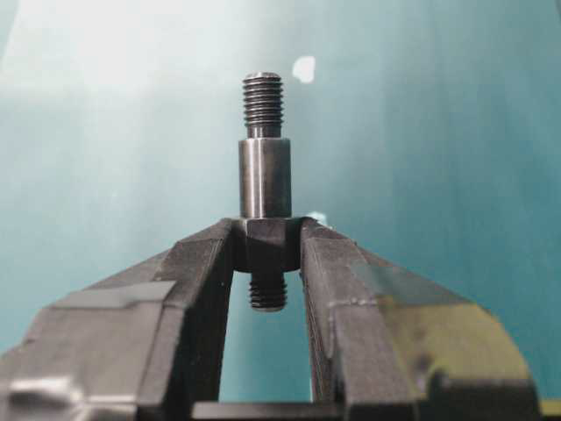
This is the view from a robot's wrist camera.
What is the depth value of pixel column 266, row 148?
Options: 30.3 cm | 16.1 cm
16.1 cm
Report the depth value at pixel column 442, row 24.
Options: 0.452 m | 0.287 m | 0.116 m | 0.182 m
0.287 m
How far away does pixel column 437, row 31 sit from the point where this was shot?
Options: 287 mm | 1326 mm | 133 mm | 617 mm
287 mm
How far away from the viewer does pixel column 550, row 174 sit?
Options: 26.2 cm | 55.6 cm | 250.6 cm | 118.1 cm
26.2 cm
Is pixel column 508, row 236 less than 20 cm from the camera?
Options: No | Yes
No
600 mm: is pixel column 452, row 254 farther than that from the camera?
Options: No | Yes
No
